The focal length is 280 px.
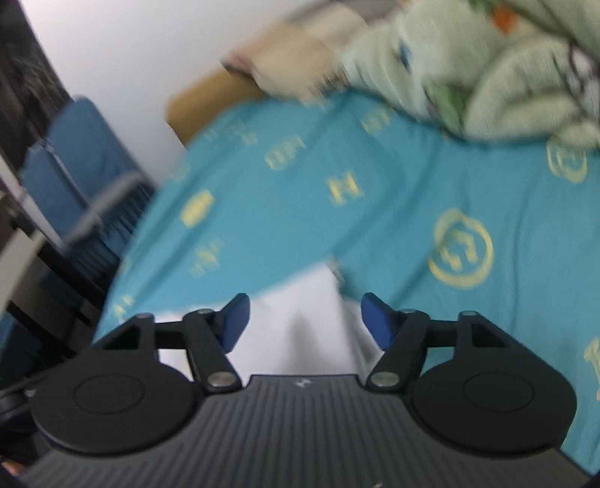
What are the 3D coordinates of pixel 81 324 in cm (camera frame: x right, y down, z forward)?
(-141.9, 59.6, 127.4)

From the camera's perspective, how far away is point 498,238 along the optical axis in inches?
8.68

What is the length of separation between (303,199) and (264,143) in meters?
0.267

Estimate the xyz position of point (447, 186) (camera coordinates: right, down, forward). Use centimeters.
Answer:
(16.7, -5.2, 29.3)

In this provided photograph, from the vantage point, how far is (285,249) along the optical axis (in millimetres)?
315

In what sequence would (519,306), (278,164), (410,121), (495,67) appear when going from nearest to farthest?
(519,306), (495,67), (410,121), (278,164)

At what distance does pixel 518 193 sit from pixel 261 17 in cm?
106.7

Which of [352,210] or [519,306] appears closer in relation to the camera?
[519,306]

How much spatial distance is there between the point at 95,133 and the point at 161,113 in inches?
14.34

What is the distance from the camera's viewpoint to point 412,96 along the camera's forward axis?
358 millimetres

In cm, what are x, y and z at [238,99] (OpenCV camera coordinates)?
(-23.8, -47.1, 90.7)

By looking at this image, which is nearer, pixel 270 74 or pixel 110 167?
pixel 270 74

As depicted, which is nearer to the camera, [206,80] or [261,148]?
[261,148]

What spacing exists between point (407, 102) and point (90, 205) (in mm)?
1398

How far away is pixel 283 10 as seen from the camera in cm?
82.8

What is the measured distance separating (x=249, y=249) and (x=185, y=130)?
85.2 cm

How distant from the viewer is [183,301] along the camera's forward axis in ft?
1.065

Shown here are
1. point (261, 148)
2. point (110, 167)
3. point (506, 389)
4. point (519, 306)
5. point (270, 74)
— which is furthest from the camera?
point (110, 167)

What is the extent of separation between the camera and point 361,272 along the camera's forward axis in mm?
254

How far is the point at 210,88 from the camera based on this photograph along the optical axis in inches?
35.35

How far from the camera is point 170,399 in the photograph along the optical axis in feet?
0.150

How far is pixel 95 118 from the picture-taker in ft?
3.148

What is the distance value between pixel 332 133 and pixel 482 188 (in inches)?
11.90
